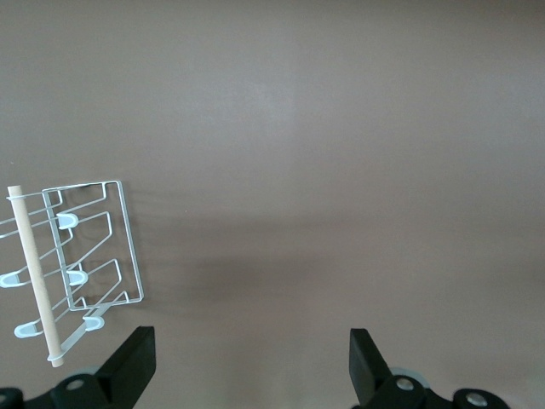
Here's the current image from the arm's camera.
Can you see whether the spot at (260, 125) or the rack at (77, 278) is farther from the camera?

The spot at (260, 125), it's more distant.

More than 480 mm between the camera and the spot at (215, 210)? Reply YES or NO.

YES

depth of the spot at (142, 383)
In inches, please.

It's 5.4 in away.

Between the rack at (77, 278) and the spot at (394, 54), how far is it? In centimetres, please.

Just about 61.8 cm.

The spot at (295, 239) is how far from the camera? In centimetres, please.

I'd say 62.0 cm.

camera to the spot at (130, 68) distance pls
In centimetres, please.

The depth is 54.9 cm.

